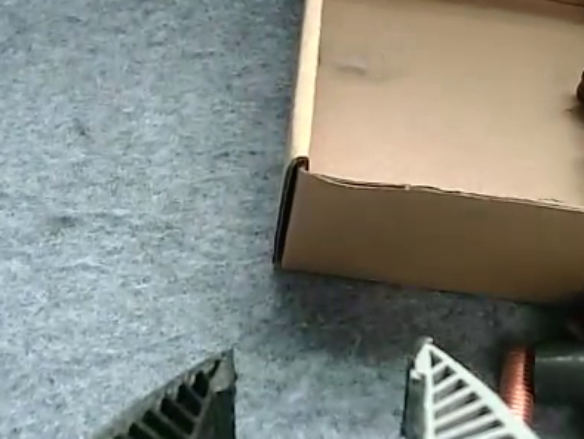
What's the camera depth reading for the surface at [390, 318] (millimetres)? Answer in JSON.
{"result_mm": 199}

Determine whether the surface at [475, 181] is located at a distance greater than 500 mm from the camera. Answer in JSON.
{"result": false}

How far off is the surface at [214, 341] from whoever took this picture (millimetres)? Answer in JSON.
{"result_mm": 189}

how far is it the surface at [501, 71] to the surface at [475, 181]
Report lengths in millimetres. Answer in JSON.
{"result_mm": 56}

distance camera the surface at [326, 226]
Report lengths in millimetres. Answer in JSON.
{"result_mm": 181}

Roughly how far is the surface at [180, 157] from the surface at [214, 341] in the actual scene (millimetres)? Answer in JSON.
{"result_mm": 69}

